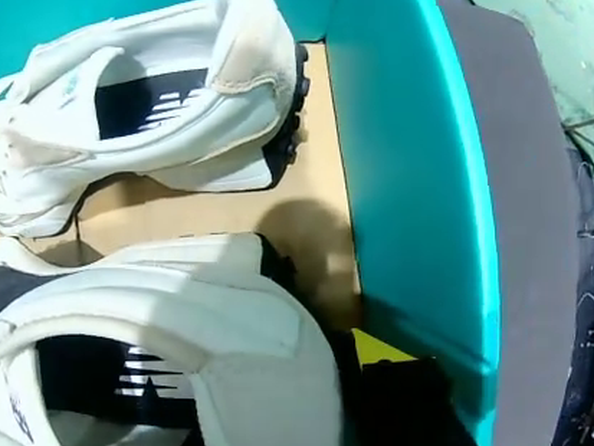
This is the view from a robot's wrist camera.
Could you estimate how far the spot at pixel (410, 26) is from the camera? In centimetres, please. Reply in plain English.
The estimated depth of the spot at pixel (410, 26) from the camera is 8.8 centimetres.
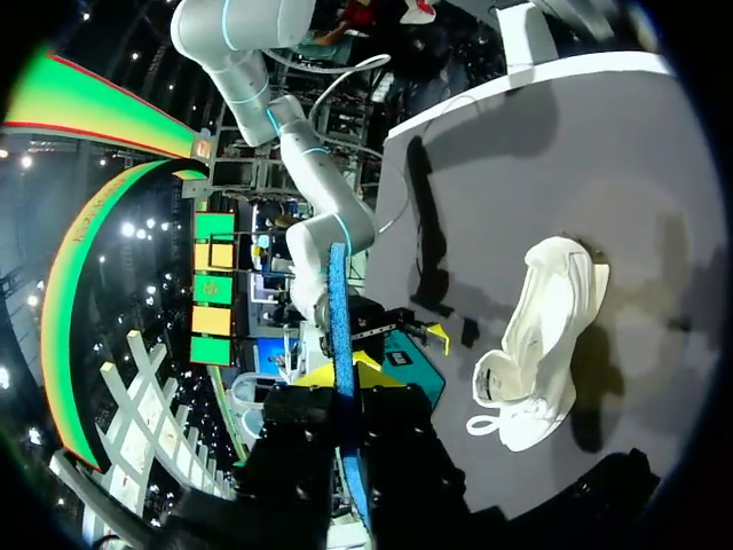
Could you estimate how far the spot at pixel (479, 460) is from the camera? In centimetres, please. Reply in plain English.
The estimated depth of the spot at pixel (479, 460) from the camera is 31.8 centimetres.
